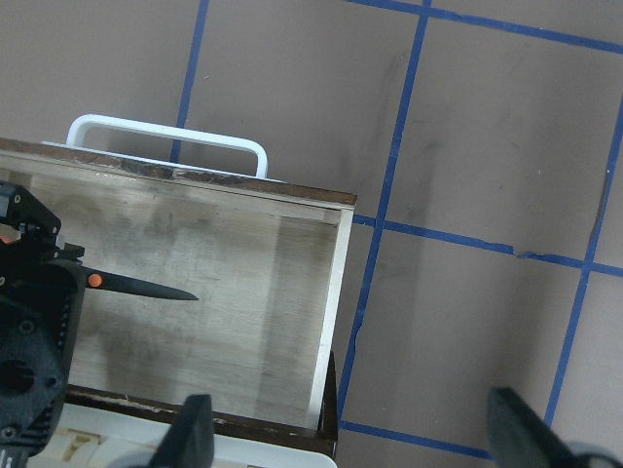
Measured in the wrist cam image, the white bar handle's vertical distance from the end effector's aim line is 13.0 cm up.
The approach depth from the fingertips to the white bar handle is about 23.4 cm.
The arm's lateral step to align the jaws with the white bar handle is 20.8 cm to the left.
